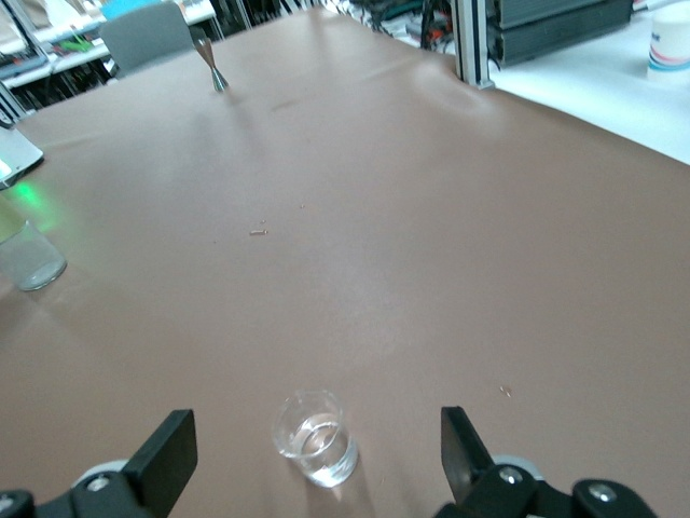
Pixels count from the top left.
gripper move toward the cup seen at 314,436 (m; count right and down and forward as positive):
-0.015, +0.100, +0.159
